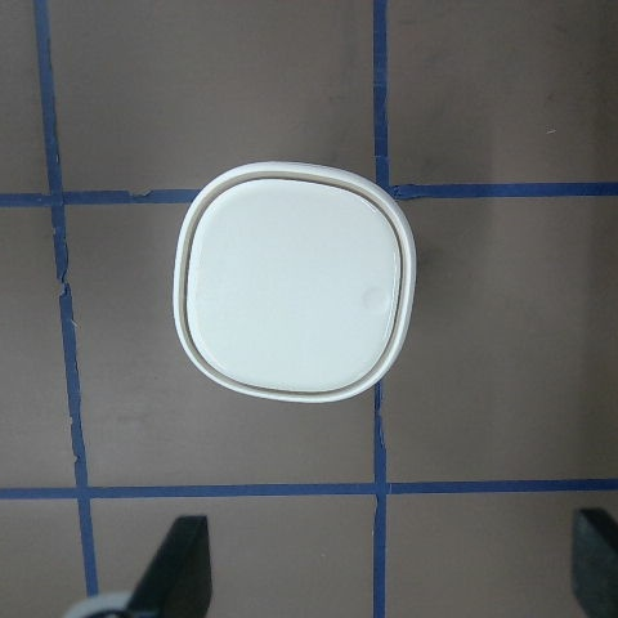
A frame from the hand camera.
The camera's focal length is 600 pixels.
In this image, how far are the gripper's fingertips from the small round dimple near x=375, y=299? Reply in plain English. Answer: The small round dimple near x=375, y=299 sits 172 millimetres from the gripper's fingertips.
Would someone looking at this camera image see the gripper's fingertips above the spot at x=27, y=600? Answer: Yes.
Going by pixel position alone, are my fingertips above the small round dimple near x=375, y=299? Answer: No.
